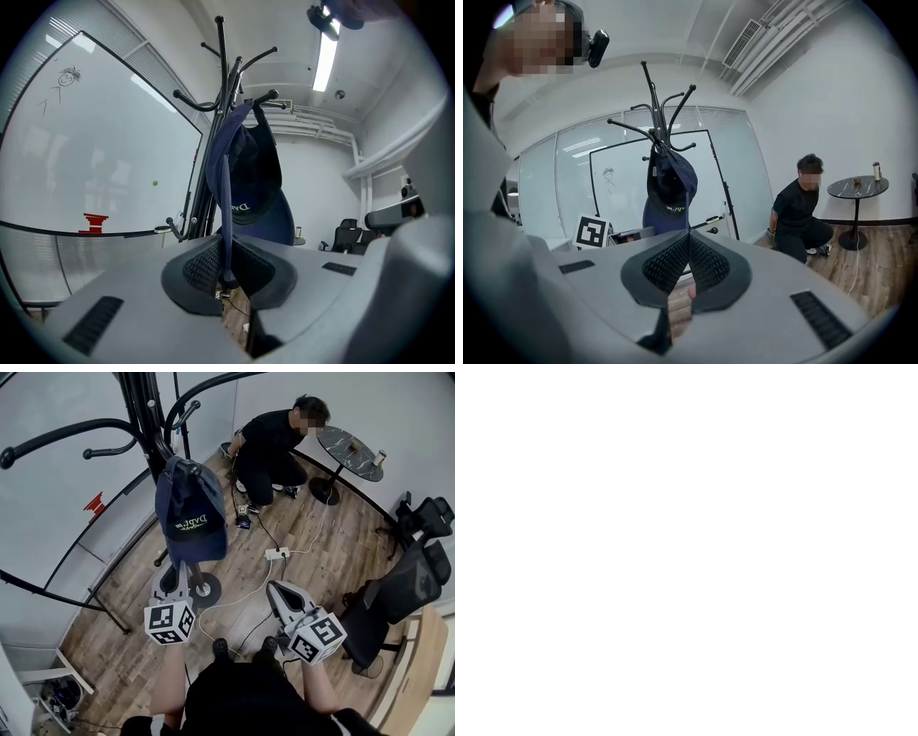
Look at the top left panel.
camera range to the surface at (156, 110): 0.509 m.
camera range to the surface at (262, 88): 1.684 m.
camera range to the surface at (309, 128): 1.668 m.
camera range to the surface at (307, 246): 1.495 m.
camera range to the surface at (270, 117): 1.832 m.
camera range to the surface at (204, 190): 0.198 m.
